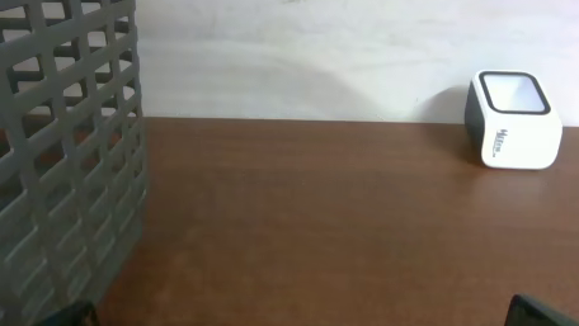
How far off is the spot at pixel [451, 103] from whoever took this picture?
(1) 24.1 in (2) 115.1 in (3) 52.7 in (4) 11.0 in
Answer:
1
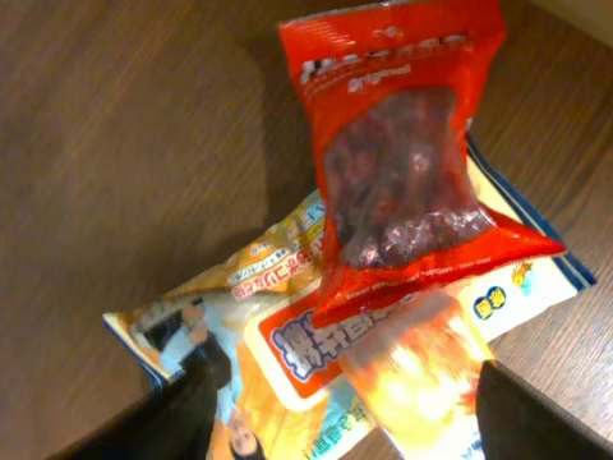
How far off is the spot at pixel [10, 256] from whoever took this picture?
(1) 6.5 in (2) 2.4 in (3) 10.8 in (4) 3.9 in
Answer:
3
